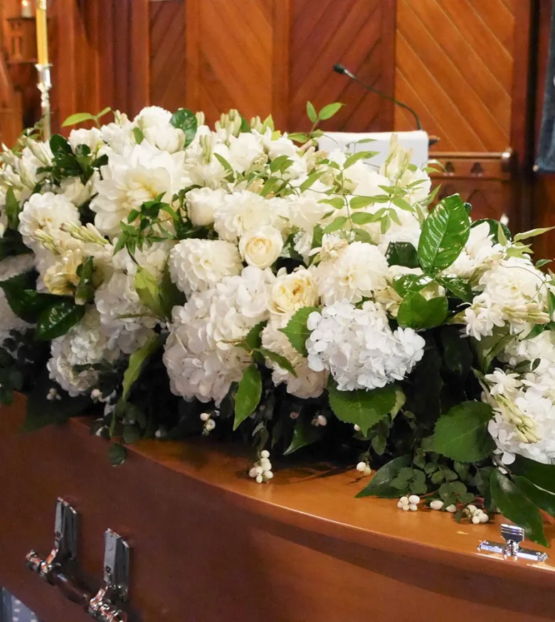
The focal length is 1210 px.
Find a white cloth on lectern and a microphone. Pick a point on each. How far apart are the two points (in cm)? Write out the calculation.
White cloth on lectern: pixel (378, 144), depth: about 419.0 cm
Microphone: pixel (376, 91), depth: about 487.4 cm
Gap across the image: about 31.2 cm
Depth gap = 487.4 - 419.0 = 68.4 cm
Distance = sqrt(gap across the image^2 + depth gap^2) = sqrt(31.2^2 + 68.4^2) = 75.2 cm
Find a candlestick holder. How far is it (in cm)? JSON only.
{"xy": [45, 97], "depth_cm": 443.8}
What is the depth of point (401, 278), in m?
2.11
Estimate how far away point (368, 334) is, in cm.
204.1
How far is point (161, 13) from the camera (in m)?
6.09
